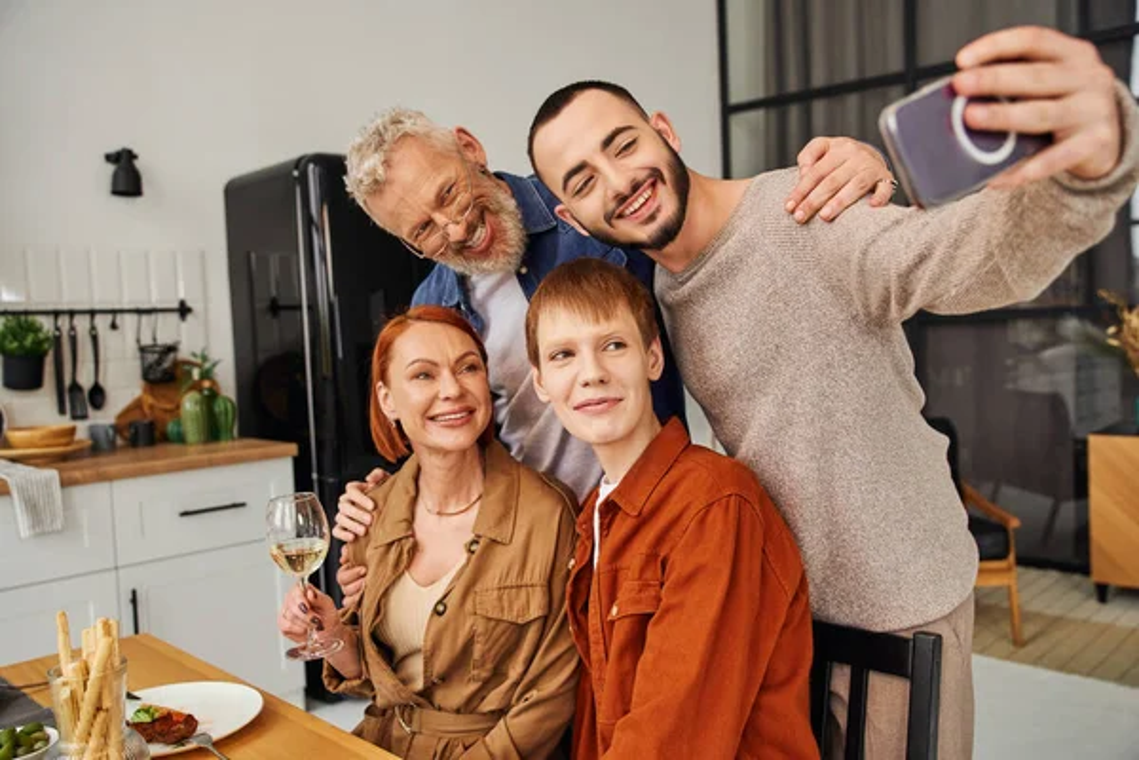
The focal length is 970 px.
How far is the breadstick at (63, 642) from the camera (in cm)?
117.8
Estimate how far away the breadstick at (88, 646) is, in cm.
115.8
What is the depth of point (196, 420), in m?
3.467
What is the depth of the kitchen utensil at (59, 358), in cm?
342.4
